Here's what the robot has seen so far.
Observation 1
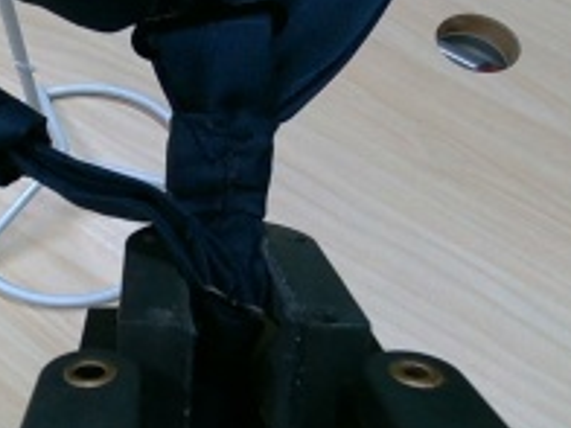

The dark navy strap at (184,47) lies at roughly 3 inches from the camera.
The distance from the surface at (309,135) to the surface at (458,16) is 5 inches.
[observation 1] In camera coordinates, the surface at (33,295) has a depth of 11 inches.
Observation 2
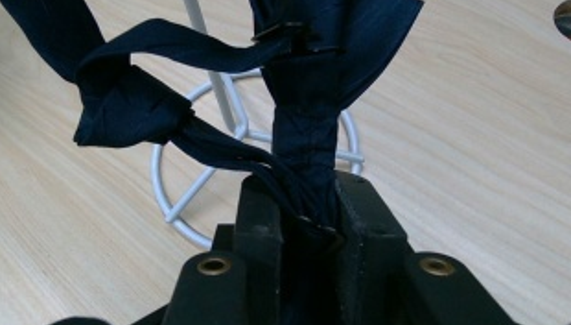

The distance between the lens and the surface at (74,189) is 10 inches.
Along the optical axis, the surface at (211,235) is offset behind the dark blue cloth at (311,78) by 6 inches.
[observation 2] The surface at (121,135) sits 4 inches from the camera.
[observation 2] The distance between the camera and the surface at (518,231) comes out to 9 inches.
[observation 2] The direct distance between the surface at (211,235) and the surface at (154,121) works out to 6 inches.
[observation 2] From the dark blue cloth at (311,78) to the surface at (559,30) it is 12 inches.
